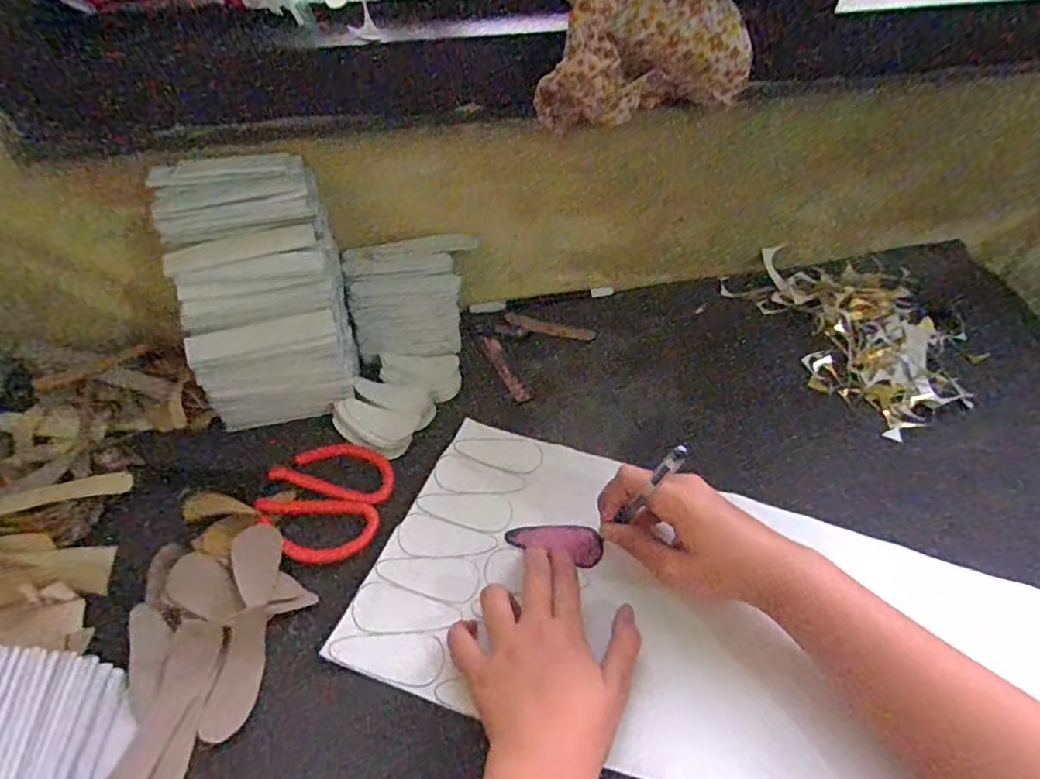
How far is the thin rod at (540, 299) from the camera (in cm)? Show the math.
Opposite edges: (466, 311), (615, 289)
True size: about 15.3 cm
Apparent size = sqrt((615 - 466)^2 + (311 - 289)^2) = 151 px
Focal length: about 590 px
Distance = focal length * true size / apparent size = 590 * 15.3 / 151 = 59.8 cm
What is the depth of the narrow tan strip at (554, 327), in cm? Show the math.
Opposite edges: (503, 318), (595, 339)
True size: about 9.2 cm
Apparent size = sqrt((595 - 503)^2 + (339 - 318)^2) = 94 px
Distance = focal length * true size / apparent size = 590 * 9.2 / 94 = 57.7 cm
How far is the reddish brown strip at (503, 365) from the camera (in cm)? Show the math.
Opposite edges: (482, 335), (526, 403)
True size: about 7.4 cm
Apparent size = sqrt((526 - 482)^2 + (403 - 335)^2) = 81 px
Distance = focal length * true size / apparent size = 590 * 7.4 / 81 = 53.9 cm
